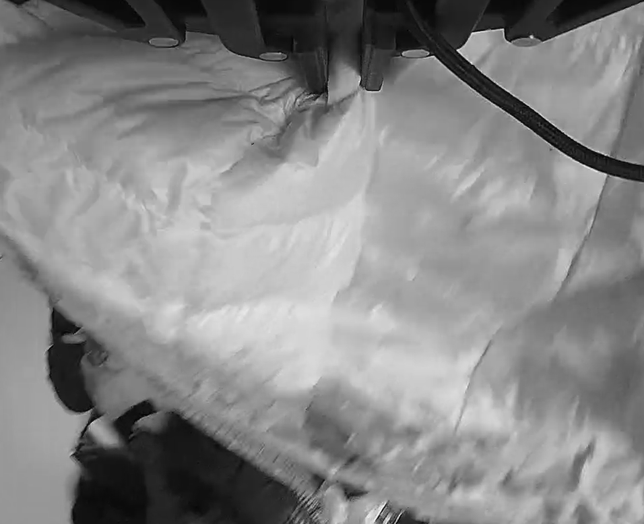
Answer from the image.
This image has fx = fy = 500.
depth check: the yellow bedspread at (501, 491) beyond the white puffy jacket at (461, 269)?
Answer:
yes
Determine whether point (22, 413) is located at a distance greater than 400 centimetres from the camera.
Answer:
no
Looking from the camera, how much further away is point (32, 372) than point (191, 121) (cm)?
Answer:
173 centimetres
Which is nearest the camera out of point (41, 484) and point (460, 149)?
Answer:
point (460, 149)
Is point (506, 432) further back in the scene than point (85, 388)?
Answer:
no
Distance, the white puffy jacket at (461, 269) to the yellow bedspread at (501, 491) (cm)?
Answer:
32 centimetres
